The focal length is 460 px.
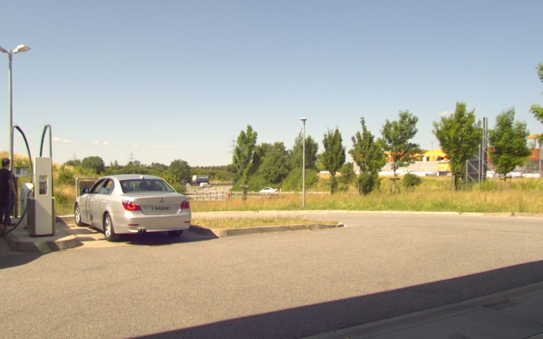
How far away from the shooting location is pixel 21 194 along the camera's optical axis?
1054 centimetres

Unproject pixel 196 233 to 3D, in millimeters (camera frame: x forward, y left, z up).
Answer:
(11245, 1861, -1522)

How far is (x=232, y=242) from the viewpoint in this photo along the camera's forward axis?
996 centimetres

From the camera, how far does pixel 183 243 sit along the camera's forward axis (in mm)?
9769

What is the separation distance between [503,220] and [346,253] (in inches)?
377

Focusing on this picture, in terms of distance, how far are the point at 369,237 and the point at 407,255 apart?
2.50 meters

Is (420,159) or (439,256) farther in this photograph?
(420,159)

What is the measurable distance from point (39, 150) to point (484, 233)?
435 inches

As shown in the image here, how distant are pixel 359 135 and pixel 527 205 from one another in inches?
522

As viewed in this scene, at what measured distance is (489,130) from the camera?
32112mm

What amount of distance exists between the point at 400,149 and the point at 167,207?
2665 cm

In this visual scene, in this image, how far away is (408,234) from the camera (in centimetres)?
1172

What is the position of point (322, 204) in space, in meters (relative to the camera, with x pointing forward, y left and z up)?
(27.40, -2.83, -1.96)

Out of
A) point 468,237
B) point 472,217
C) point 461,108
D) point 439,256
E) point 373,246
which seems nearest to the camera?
point 439,256

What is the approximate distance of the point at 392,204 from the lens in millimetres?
24053

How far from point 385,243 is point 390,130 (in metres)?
25.4

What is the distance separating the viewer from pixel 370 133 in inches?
1213

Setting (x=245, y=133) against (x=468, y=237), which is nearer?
(x=468, y=237)

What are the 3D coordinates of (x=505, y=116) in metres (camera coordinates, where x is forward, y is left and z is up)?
(31.92, -14.75, 3.27)

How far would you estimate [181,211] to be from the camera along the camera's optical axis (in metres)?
10.0

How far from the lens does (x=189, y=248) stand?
9.10m

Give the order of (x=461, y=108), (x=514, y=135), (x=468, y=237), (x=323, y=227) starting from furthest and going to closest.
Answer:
(x=514, y=135), (x=461, y=108), (x=323, y=227), (x=468, y=237)

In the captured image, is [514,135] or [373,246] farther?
[514,135]
